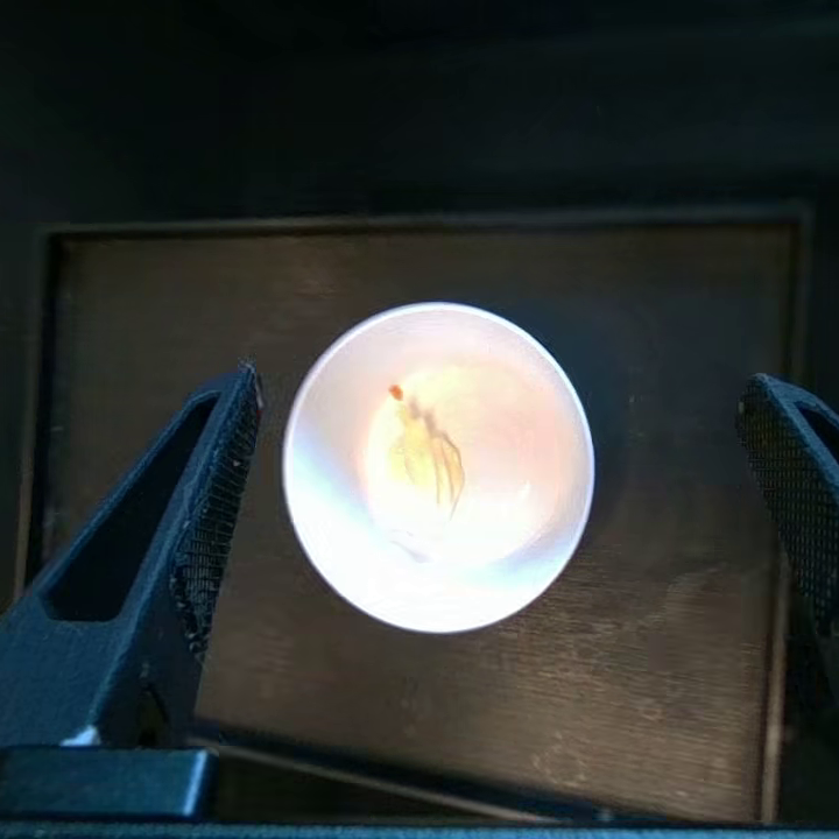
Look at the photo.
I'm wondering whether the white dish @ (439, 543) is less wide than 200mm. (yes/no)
yes
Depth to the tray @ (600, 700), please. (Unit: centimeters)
Maybe 30.5cm.
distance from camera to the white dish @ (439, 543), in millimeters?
Maybe 320mm.
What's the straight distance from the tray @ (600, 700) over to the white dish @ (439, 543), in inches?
It comes to 3.6in.
